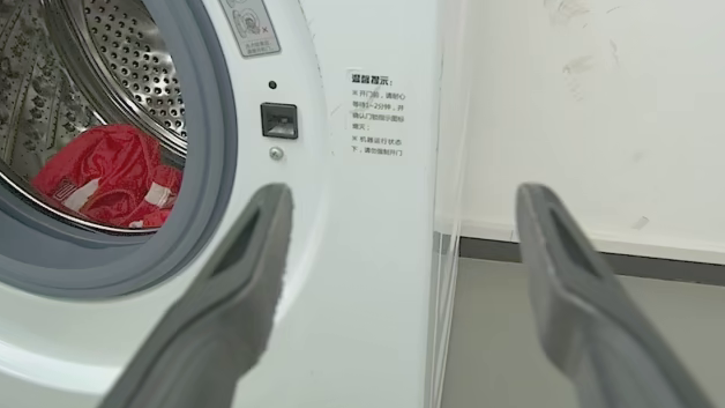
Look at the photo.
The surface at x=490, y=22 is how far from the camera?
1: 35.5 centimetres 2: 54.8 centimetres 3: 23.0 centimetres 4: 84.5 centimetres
4
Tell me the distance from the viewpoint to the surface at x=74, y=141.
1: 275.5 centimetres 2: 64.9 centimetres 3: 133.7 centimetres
2
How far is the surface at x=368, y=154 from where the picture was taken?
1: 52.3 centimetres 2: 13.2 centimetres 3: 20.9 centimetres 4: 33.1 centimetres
4
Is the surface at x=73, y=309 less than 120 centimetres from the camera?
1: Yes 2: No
1
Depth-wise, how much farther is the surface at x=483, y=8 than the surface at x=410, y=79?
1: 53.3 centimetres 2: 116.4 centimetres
1
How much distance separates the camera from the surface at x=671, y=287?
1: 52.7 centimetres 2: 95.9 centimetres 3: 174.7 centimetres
2
